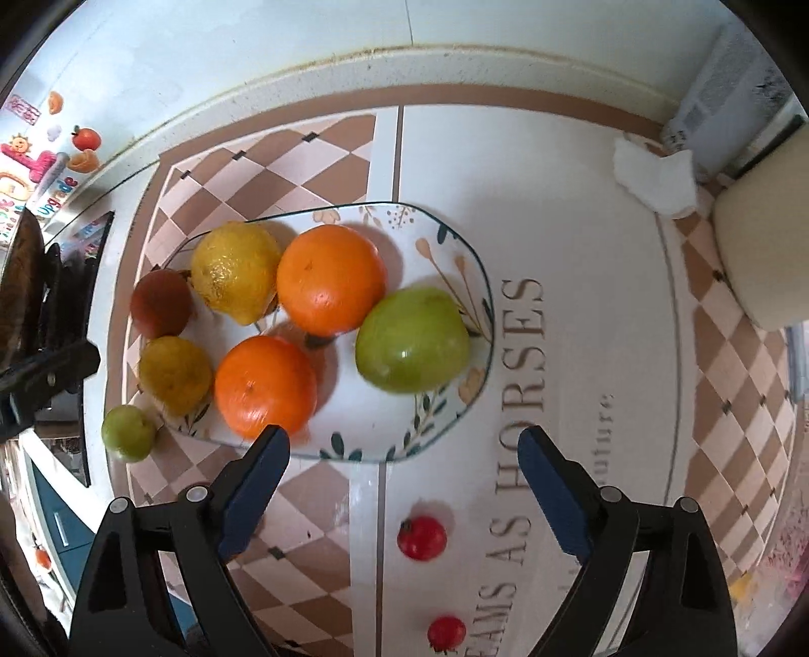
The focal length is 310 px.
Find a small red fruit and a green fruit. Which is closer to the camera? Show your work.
Small red fruit: at (422, 537), depth ≈ 16.4 cm
Green fruit: at (414, 338), depth ≈ 14.3 cm
Compare the depths: 14.3 < 16.4
Closer: green fruit
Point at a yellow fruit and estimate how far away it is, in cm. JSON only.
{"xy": [234, 263], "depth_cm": 16.0}
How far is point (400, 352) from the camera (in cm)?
14.4
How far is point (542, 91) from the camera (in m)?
0.22
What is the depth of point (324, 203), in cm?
22.6
